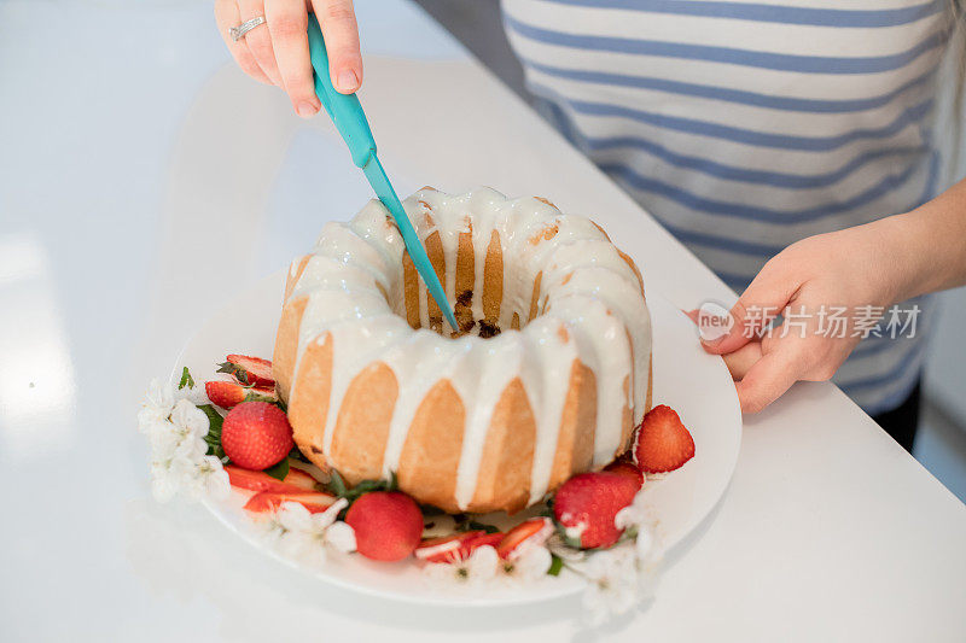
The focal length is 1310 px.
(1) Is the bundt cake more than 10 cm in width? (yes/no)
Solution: Yes
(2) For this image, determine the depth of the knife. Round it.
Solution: Around 73 cm
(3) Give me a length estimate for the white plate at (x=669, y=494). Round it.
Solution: Around 32 cm
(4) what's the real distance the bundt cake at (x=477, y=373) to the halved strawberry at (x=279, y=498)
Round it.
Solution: Around 12 cm
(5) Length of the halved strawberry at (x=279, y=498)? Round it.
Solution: Around 5 cm
